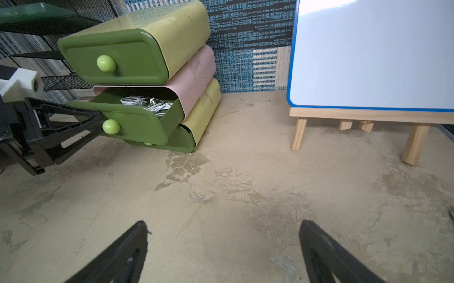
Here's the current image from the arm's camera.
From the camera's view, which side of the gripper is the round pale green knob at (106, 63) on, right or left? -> Left.
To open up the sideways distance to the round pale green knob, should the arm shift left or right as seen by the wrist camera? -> Right.
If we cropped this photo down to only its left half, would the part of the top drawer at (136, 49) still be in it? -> Yes.
